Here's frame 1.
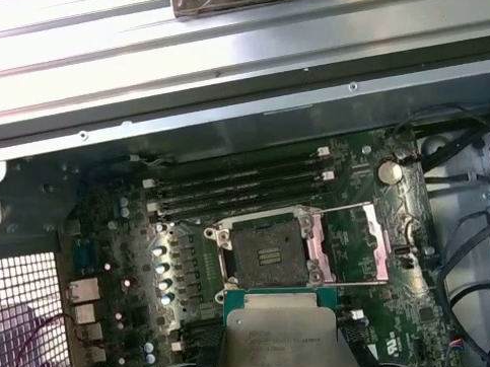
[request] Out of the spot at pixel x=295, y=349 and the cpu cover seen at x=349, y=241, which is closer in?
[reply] the spot at pixel x=295, y=349
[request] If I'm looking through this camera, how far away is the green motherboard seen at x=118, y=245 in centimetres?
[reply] 34.8 centimeters
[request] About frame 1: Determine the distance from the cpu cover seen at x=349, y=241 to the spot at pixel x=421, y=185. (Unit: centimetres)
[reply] 7.9 centimeters
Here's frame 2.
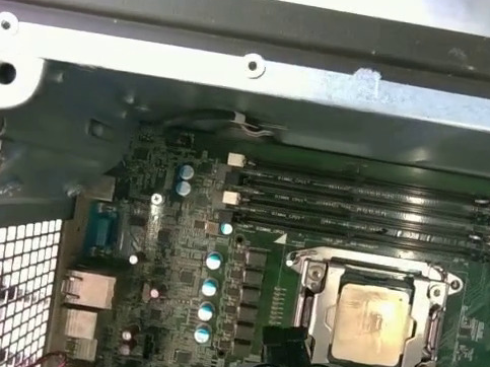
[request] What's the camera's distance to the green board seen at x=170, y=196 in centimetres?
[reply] 22.9 centimeters
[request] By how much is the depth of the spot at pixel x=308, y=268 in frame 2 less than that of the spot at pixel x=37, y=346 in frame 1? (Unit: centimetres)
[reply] 4.7 centimeters
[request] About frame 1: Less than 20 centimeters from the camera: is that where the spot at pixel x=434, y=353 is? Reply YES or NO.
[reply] NO
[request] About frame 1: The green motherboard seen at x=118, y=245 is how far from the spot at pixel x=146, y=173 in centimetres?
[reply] 6.7 centimeters
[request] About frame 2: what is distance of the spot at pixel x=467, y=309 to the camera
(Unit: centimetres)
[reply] 22.6 centimeters
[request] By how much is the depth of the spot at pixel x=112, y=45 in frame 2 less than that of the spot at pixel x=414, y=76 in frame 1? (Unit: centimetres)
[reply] 11.9 centimeters
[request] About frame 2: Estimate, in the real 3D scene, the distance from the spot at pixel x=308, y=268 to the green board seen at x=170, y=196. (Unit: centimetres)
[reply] 8.8 centimeters
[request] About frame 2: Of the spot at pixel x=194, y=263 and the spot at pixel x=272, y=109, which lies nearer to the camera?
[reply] the spot at pixel x=272, y=109
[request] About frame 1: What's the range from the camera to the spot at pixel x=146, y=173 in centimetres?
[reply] 34.9 centimeters
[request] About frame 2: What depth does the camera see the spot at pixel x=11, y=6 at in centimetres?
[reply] 8.2 centimeters
